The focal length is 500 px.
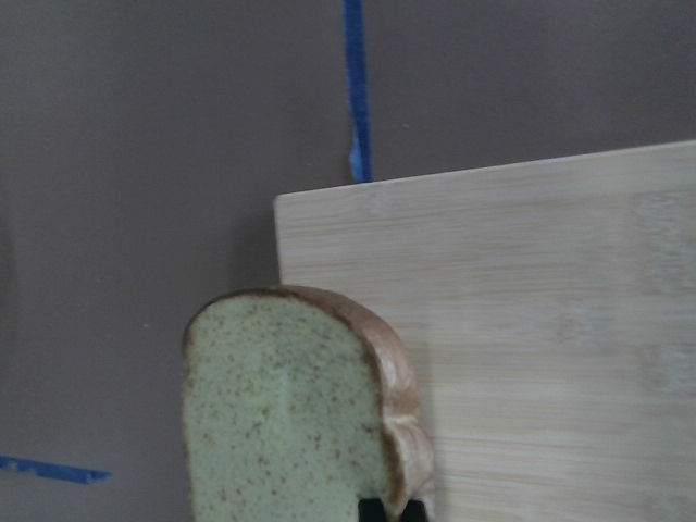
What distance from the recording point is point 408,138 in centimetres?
23.9

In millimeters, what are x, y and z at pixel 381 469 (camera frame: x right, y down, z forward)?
(9, 62, 150)

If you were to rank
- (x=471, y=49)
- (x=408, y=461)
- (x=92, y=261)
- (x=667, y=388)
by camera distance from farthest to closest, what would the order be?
(x=92, y=261), (x=471, y=49), (x=667, y=388), (x=408, y=461)

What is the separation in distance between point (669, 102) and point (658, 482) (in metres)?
0.149

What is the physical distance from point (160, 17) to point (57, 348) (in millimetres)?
218

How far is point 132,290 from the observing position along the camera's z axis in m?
0.304

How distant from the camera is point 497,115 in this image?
8.84 inches

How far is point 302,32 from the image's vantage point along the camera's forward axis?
257 millimetres

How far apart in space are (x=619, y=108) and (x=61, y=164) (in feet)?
1.037

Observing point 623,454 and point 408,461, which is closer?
point 408,461

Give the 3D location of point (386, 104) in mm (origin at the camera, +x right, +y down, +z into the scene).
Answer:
(18, -75, 243)

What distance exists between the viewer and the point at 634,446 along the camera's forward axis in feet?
0.636

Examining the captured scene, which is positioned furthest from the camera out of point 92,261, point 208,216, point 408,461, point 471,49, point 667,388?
point 92,261

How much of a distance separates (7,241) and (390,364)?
31.3 cm

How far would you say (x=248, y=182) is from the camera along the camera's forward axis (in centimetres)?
27.2

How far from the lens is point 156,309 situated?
298mm

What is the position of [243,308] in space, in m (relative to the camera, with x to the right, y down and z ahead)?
(-0.036, 0.017, 0.171)

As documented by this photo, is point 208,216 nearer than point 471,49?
No

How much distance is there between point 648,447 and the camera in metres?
0.192

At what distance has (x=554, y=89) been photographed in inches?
8.51

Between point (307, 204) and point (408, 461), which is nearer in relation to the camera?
point (408, 461)

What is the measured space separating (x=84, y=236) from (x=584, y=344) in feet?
0.948

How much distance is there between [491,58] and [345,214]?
95 mm
